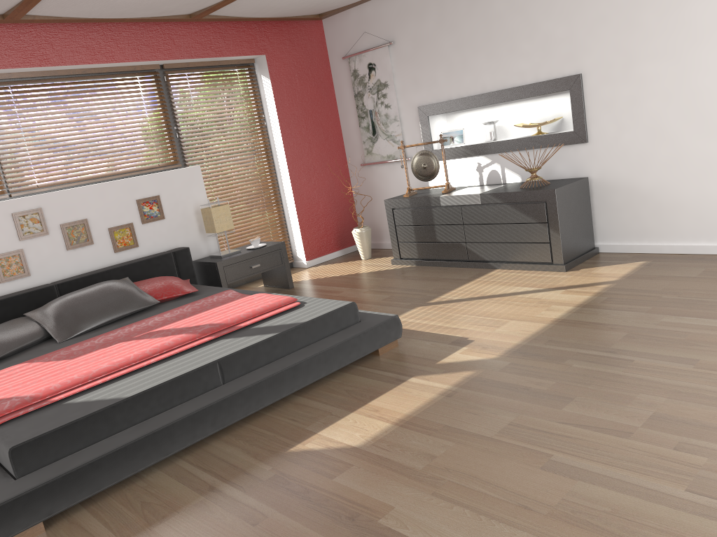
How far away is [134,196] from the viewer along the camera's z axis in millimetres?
4970

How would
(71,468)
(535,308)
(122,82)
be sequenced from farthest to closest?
1. (122,82)
2. (535,308)
3. (71,468)

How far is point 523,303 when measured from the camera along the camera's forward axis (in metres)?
3.95

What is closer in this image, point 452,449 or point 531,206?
point 452,449

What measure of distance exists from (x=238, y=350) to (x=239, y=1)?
3.03m

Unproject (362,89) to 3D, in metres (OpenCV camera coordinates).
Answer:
(0.04, -1.79, 6.20)

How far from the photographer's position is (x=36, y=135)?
478 cm

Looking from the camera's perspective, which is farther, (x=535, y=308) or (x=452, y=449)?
(x=535, y=308)

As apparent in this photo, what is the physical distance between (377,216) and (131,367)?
3.93m

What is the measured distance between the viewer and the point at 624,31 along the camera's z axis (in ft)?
14.1

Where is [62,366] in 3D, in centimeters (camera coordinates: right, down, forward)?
(-147, 49, 309)

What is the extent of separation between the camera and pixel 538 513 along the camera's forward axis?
6.28 ft

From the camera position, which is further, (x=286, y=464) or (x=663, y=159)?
(x=663, y=159)

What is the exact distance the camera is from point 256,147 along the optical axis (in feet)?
20.0

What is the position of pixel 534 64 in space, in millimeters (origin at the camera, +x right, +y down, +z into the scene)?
(1376, -1595, 4852)

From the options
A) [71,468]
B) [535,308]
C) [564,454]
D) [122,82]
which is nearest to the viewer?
[564,454]

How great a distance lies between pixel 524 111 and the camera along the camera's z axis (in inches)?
209

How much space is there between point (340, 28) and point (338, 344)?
13.4ft

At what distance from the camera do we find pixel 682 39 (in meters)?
4.07

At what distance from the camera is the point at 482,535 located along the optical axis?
1860mm

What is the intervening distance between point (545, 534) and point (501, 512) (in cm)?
17

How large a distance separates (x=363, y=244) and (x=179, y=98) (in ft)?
7.12

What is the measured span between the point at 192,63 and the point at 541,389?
4340mm
